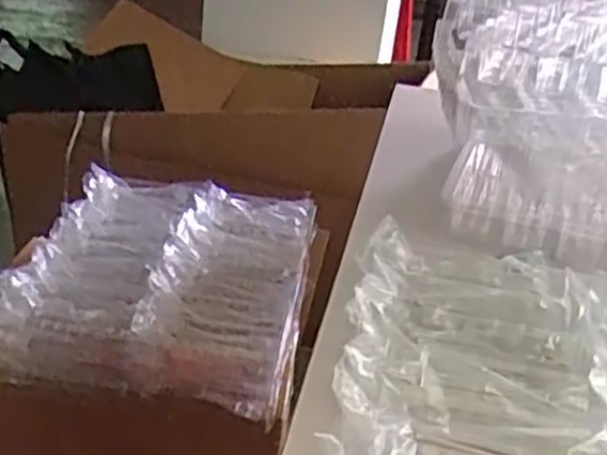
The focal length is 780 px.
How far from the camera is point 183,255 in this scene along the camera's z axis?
1005 millimetres

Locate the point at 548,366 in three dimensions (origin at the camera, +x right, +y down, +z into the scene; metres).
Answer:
(0.172, 0.098, 0.551)

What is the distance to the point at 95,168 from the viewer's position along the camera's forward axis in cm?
115.5

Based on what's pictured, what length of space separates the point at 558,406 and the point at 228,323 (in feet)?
1.456

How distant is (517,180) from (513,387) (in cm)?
26.3

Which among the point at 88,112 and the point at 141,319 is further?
the point at 88,112

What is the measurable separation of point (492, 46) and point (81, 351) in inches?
21.28

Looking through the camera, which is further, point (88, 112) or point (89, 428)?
point (88, 112)

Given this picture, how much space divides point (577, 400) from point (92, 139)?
1463 mm

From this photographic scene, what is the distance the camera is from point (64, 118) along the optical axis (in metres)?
1.782

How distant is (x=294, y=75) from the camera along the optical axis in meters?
1.907

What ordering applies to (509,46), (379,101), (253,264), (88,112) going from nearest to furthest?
(509,46) → (253,264) → (379,101) → (88,112)

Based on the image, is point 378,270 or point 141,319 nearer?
point 378,270

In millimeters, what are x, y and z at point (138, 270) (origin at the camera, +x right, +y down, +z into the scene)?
(-201, 52, 945)

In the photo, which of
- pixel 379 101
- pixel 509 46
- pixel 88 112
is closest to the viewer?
pixel 509 46

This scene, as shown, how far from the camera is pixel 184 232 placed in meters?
1.052

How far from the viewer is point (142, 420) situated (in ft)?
2.878

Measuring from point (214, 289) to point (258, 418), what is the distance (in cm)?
16.6

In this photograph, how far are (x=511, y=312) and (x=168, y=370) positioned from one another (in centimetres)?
41.8

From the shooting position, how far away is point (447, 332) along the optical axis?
575 millimetres

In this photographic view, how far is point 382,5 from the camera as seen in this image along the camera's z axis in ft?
7.565

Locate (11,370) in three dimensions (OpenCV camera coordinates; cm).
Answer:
(-33.6, 16.4, 88.0)

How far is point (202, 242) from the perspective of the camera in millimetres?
1048
